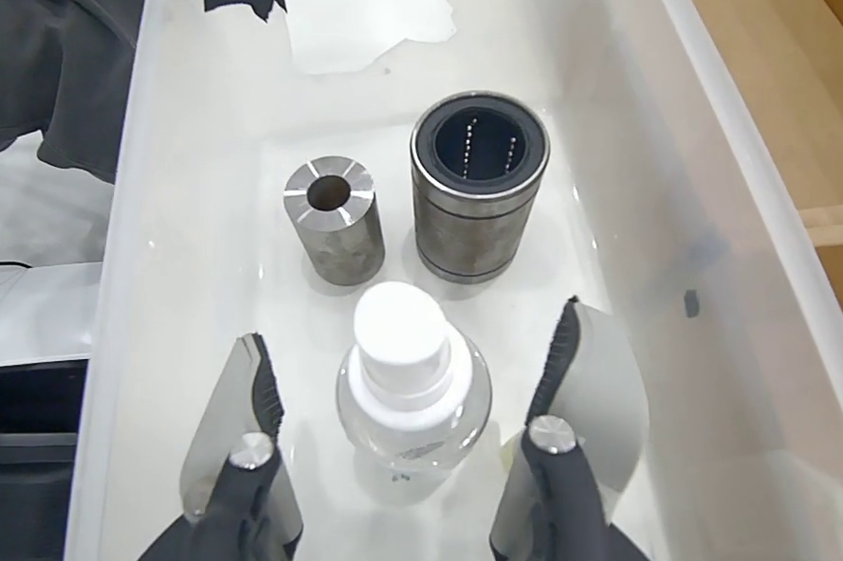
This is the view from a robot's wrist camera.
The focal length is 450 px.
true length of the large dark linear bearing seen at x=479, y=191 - 0.079 m
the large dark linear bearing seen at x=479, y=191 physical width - 0.046 m
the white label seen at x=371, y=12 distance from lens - 0.200 m
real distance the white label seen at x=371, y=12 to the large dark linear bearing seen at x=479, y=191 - 0.113 m
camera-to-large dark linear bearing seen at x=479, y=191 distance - 0.158 m
